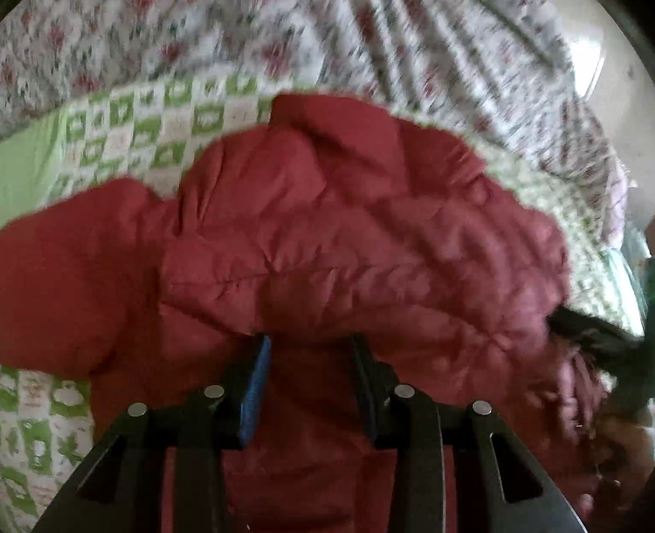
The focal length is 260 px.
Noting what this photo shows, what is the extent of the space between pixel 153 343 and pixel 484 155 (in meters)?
0.509

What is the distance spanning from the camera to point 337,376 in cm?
11.8

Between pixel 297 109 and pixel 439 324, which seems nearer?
pixel 439 324

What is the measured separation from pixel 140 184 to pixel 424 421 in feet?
0.778

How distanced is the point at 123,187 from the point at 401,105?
38.2 cm

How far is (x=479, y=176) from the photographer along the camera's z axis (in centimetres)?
25.6

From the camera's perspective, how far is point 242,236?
142 mm

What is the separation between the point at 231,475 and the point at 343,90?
0.413 m

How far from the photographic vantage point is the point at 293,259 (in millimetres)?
138

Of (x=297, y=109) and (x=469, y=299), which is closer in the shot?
(x=469, y=299)

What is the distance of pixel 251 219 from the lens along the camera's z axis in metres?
0.154

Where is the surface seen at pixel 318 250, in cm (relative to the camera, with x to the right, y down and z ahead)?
(-0.5, -0.9, 14.2)

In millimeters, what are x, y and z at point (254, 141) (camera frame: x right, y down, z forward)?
(-56, -99, 187)

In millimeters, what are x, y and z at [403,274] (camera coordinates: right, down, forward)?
(43, 4, 145)

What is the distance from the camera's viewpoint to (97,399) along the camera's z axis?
0.094 m

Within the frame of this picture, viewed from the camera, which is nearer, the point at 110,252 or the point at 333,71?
the point at 110,252

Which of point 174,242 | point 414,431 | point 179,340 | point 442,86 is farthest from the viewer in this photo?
point 442,86

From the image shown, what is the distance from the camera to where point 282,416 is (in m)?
0.109

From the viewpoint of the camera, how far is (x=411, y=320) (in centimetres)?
13.3

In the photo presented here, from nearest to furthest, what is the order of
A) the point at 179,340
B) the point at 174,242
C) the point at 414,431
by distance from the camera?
the point at 414,431 < the point at 179,340 < the point at 174,242

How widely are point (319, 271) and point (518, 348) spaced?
14.7 cm

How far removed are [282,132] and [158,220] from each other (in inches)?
4.75

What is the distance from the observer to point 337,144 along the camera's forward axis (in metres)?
0.205
